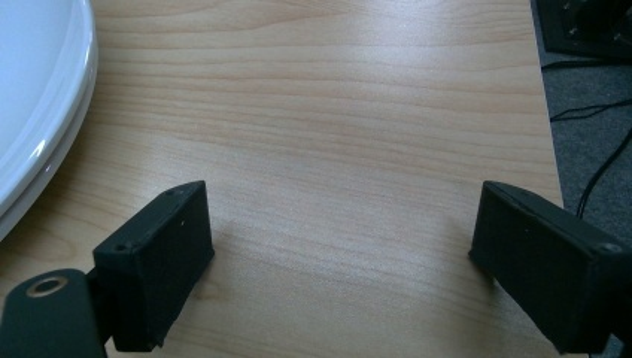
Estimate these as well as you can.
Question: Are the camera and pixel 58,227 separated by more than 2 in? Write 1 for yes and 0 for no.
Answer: 1

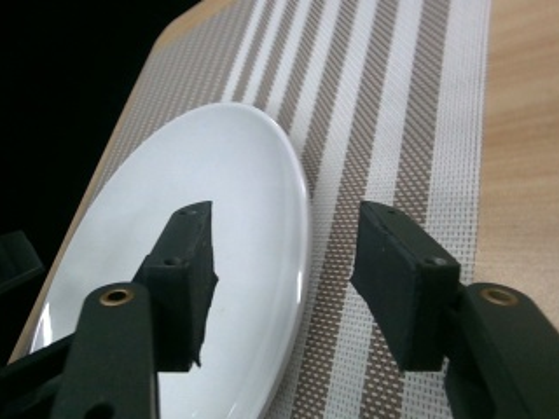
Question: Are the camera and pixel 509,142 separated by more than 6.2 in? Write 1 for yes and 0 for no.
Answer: 0

